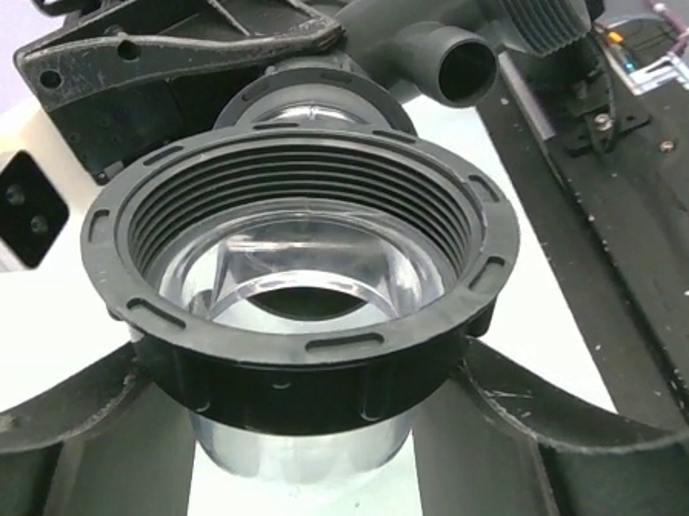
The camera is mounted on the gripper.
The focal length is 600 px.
The z-distance from the camera to the point at (23, 384) is 621 mm.
From where the picture was taken, the point at (400, 2) is about 209 mm away.
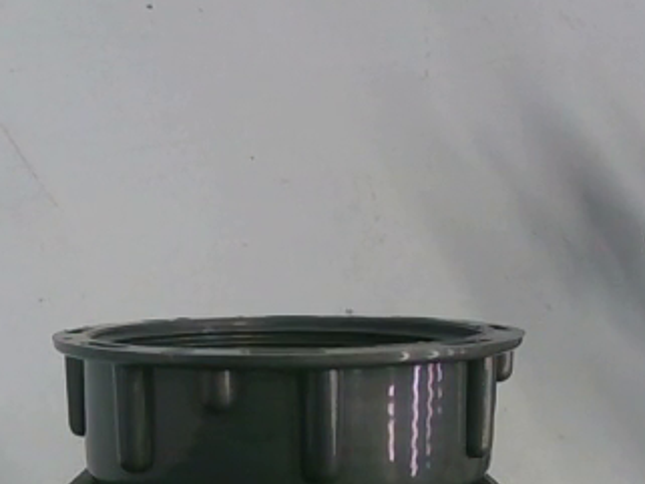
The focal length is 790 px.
The z-distance from the camera to the point at (519, 368) is 457 mm.
From where the picture was taken, the point at (635, 330) is about 517 mm away.
